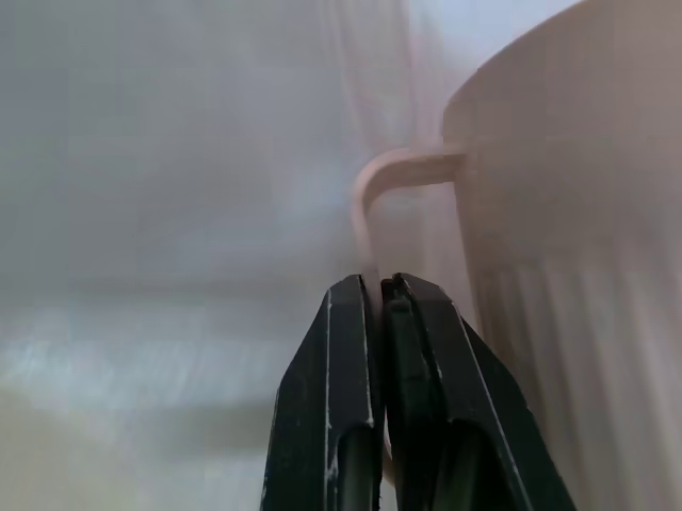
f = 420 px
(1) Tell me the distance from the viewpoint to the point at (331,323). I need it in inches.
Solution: 2.7 in.
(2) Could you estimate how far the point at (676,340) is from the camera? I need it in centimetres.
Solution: 6.2 cm.
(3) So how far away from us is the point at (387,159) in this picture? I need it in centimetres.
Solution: 9.7 cm.
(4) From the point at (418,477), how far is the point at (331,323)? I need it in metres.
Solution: 0.026 m.
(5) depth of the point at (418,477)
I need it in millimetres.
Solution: 62 mm.
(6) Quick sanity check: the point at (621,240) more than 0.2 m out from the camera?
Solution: No.
